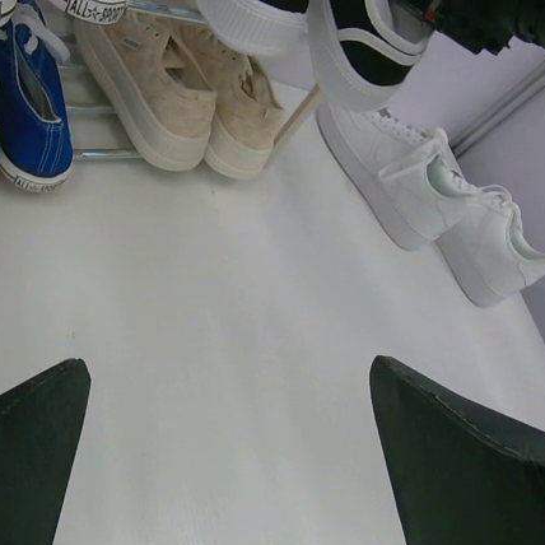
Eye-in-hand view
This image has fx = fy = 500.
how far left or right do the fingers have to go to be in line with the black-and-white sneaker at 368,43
Right by 4.2 inches.
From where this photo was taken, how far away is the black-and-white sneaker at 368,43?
Roughly 14.8 inches.
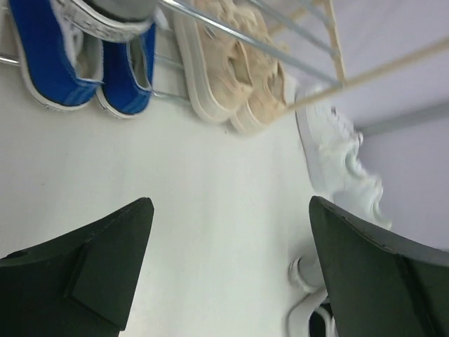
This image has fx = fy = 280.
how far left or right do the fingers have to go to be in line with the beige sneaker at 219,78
Left by 0.6 inches.
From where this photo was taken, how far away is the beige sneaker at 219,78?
Roughly 15.4 inches.
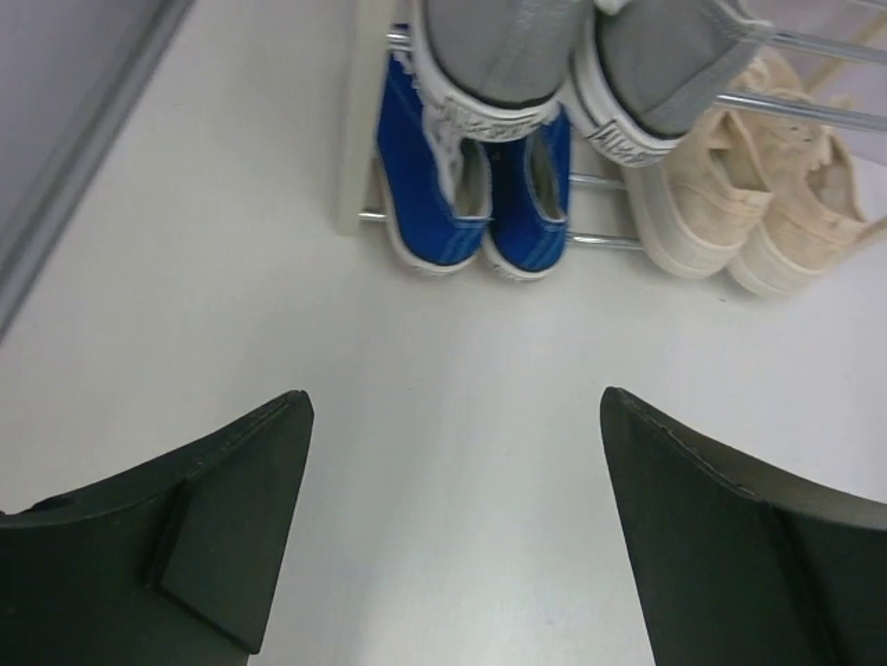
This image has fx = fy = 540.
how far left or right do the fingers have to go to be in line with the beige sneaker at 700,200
Right by 7.2 inches.
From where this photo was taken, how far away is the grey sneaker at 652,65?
Roughly 8.3 inches.
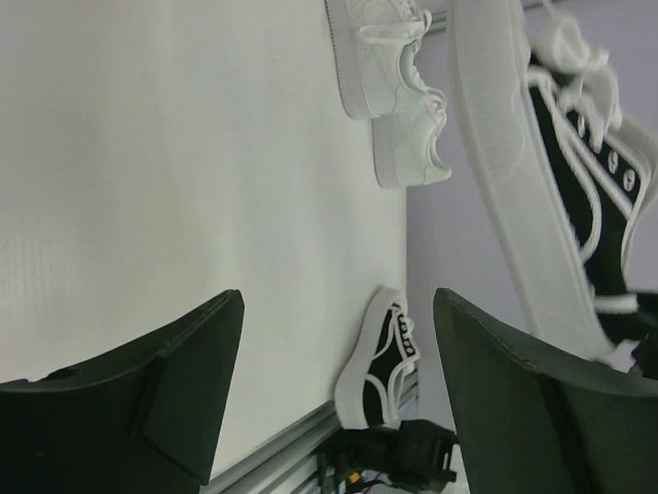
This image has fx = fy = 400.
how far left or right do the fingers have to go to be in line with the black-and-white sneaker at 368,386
Right by 1.7 inches.
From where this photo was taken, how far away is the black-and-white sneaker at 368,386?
Roughly 21.3 inches.
